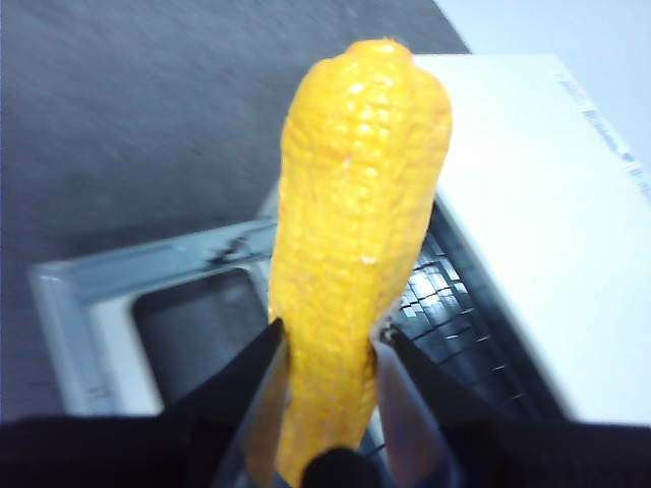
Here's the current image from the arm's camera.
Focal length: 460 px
how far is it the spot at (180, 217) to the cream-white oven at (528, 202)
[A] 26 cm [B] 49 cm
Answer: A
depth from camera for the cream-white oven at (528, 202)
[A] 101 cm [B] 24 cm [C] 12 cm [D] 49 cm
Answer: B
Is the spot at (3, 243) nearer the camera than the spot at (180, 217), or is it the reverse?
[A] the spot at (3, 243) [B] the spot at (180, 217)
Answer: A
Camera-to-spot at (33, 62) range?
[A] 120 cm [B] 67 cm [C] 21 cm [D] 38 cm
Answer: D
The yellow-orange corn at (357, 233) nearer to the lens than the spot at (603, 232)?
[A] No [B] Yes
Answer: B
How much more distant than the spot at (515, 189) is the spot at (216, 237)?
[A] 37 cm [B] 8 cm [C] 17 cm
Answer: B
